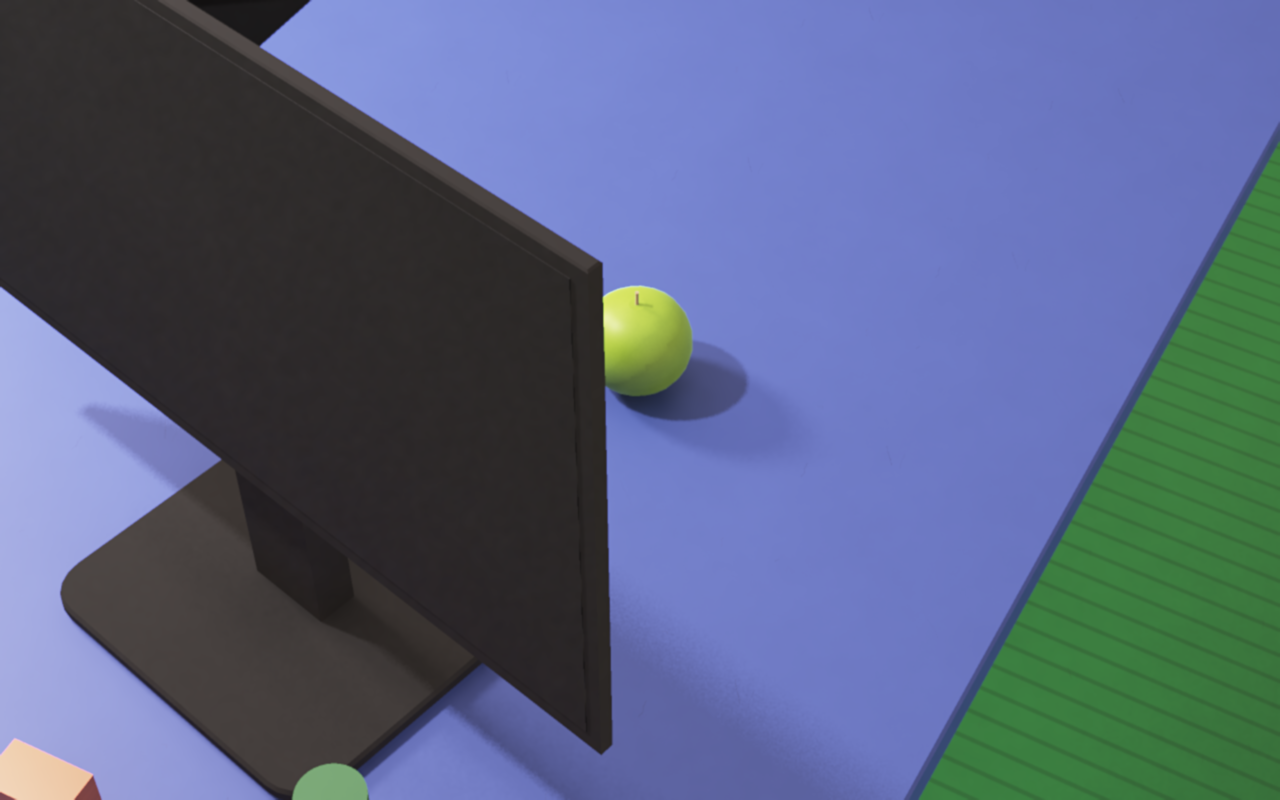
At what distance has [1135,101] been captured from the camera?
4.887ft

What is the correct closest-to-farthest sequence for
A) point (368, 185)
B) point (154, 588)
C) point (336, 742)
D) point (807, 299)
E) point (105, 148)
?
1. point (368, 185)
2. point (105, 148)
3. point (336, 742)
4. point (154, 588)
5. point (807, 299)

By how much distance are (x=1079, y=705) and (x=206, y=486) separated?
1230 mm

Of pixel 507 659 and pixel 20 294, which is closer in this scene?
pixel 507 659

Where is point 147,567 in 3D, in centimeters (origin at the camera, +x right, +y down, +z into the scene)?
(-28.3, 9.6, 118.8)

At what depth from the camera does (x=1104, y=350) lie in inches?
51.93

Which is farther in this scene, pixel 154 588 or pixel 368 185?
pixel 154 588

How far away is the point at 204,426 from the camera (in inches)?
42.86

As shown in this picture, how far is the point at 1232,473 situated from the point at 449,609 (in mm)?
1611

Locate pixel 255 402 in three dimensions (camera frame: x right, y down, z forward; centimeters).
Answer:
(-19.0, 0.1, 102.3)

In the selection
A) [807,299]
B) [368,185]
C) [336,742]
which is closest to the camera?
[368,185]

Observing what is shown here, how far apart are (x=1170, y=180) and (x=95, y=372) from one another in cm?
73.5

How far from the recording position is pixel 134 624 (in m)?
1.160

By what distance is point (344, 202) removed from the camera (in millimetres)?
841

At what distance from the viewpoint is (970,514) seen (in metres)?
1.227

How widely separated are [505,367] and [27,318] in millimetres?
621

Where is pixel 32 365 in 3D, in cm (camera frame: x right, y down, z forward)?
(-38.6, -2.2, 131.2)

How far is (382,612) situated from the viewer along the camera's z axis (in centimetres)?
116.6

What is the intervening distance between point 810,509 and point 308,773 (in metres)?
0.467

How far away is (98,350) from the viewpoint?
44.69 inches

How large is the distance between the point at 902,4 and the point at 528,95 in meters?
0.300

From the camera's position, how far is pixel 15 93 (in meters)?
1.014
